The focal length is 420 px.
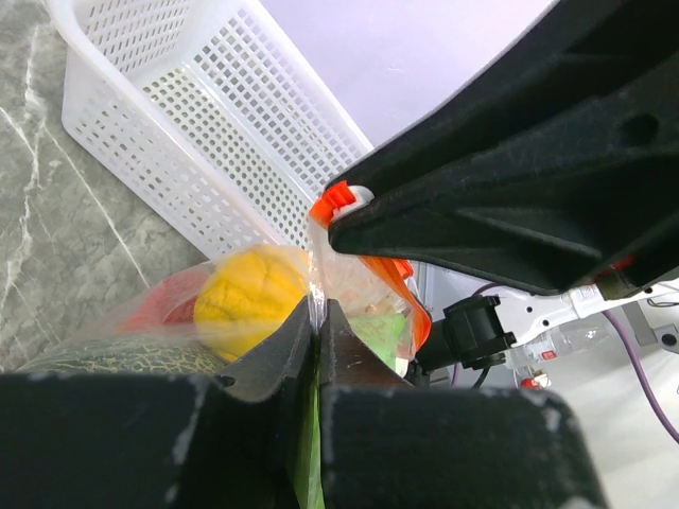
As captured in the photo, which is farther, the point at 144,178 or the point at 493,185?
the point at 144,178

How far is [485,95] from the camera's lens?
109 mm

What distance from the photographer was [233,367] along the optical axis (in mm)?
84

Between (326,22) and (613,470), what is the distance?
1.466 m

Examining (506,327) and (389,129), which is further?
(389,129)

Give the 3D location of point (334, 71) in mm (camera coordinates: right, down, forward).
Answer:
(-5, -296, 659)

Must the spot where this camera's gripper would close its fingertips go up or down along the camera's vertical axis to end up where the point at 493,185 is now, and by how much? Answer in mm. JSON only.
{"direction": "up", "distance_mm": 35}

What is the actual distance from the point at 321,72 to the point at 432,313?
0.438 meters

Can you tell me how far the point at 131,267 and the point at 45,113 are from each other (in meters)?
0.135

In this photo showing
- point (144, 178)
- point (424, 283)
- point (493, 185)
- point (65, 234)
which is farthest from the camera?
point (424, 283)

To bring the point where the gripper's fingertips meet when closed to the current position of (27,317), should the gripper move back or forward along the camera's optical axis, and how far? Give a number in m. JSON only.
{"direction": "forward", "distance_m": 0.102}

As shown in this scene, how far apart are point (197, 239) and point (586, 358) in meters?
1.012

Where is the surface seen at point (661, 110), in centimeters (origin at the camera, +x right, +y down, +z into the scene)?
(6.6, -3.0, 8.3)

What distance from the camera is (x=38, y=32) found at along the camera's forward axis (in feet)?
1.115

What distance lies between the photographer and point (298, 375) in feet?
0.263

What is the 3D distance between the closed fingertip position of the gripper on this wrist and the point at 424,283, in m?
0.616

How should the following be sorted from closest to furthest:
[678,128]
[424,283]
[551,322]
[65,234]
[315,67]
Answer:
[678,128] < [65,234] < [551,322] < [315,67] < [424,283]

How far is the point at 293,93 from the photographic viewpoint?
477mm

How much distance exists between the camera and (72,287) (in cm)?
27.9

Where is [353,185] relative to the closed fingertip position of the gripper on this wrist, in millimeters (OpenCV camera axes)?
(11, -39, -24)

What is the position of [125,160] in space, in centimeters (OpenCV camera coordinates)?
(-15.8, -7.2, 30.7)

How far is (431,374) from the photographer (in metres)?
0.595

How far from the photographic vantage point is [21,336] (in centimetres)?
24.5

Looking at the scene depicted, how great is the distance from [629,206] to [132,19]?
0.363m

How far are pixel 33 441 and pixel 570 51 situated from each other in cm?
12.2

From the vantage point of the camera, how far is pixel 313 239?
0.131 metres
